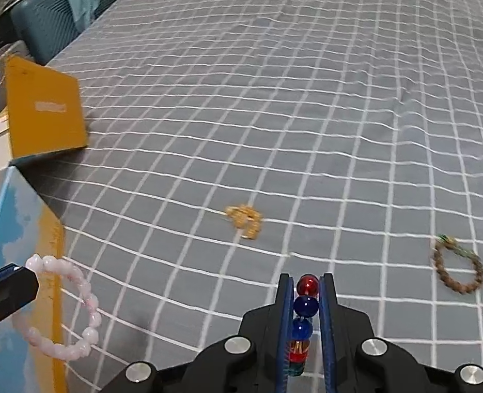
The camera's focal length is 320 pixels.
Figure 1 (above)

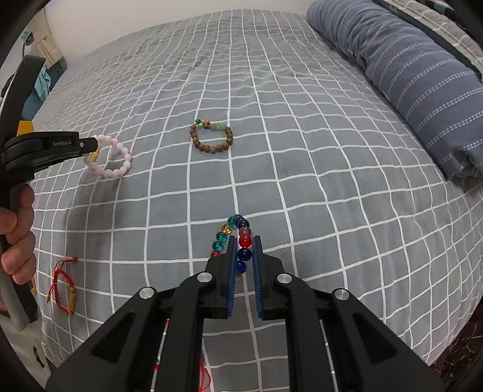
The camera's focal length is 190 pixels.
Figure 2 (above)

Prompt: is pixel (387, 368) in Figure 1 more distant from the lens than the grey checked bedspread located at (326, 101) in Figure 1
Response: nope

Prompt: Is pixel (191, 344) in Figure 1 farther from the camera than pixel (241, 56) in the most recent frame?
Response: nope

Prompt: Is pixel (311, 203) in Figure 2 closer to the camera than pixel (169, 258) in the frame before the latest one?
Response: yep

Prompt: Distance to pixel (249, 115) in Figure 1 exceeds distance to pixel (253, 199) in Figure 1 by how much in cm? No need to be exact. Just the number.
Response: 11

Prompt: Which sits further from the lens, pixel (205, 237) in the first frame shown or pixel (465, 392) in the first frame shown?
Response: pixel (205, 237) in the first frame shown

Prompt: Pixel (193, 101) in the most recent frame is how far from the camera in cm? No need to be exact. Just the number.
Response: 28

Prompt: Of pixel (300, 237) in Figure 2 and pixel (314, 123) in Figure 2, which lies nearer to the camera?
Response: pixel (300, 237) in Figure 2

